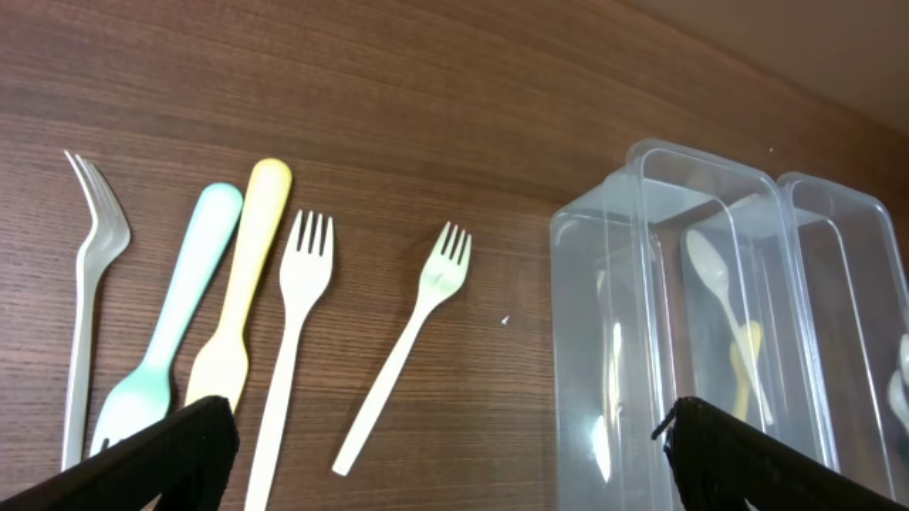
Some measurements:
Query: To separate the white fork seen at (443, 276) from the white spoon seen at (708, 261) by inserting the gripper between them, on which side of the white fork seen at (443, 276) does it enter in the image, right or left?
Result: right
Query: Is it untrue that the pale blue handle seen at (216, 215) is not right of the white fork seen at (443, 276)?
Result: no
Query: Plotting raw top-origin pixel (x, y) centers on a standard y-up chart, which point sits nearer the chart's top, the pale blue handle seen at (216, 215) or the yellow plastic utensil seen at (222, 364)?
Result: the yellow plastic utensil
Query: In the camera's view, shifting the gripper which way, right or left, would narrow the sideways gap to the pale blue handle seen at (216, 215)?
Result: left
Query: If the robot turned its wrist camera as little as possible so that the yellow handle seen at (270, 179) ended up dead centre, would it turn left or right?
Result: left
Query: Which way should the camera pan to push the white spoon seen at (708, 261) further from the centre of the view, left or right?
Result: left
